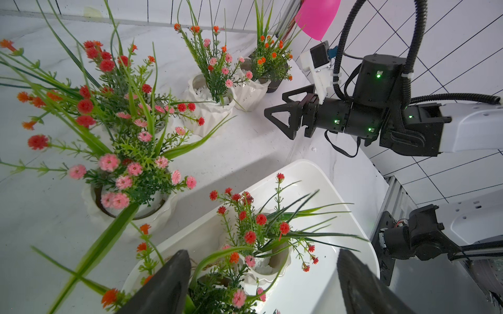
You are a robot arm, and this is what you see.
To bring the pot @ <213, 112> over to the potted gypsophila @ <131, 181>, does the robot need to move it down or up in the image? Down
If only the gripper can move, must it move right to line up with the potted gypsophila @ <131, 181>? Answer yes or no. No
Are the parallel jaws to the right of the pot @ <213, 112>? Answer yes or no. Yes
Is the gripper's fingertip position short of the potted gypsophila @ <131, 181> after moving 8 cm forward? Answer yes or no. No
